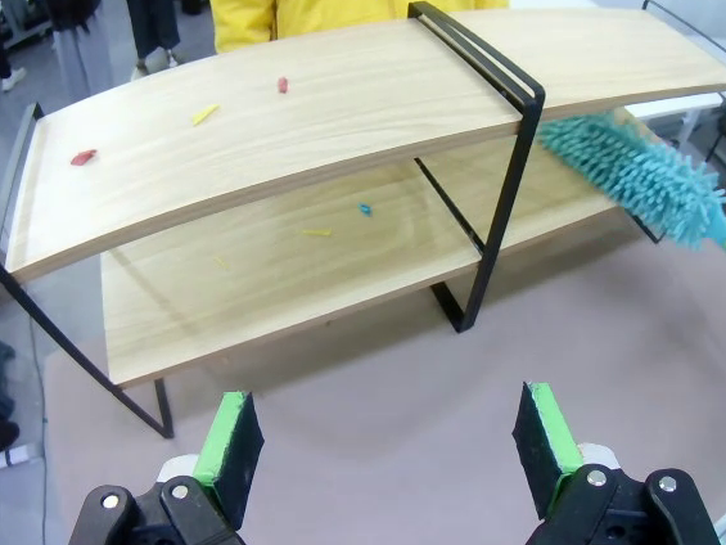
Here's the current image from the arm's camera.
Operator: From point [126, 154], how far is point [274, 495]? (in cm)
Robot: 39.3
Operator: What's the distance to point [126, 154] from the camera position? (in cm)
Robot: 31.9
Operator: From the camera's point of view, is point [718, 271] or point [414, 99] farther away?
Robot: point [718, 271]
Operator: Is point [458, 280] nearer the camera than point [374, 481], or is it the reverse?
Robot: point [374, 481]
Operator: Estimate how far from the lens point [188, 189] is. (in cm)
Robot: 29.3
